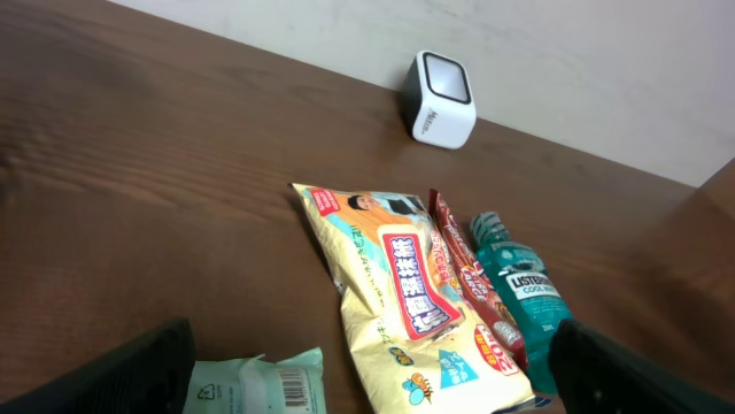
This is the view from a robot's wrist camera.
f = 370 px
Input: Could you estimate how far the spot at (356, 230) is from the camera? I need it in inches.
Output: Roughly 11.0 in.
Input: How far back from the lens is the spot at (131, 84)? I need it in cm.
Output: It's about 37.9 cm away.
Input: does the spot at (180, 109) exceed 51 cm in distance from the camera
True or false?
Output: false
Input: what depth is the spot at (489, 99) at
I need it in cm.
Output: Maybe 66.0 cm.
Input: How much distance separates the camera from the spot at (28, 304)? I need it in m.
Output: Roughly 0.206 m.
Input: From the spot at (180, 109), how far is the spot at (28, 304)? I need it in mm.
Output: 231 mm
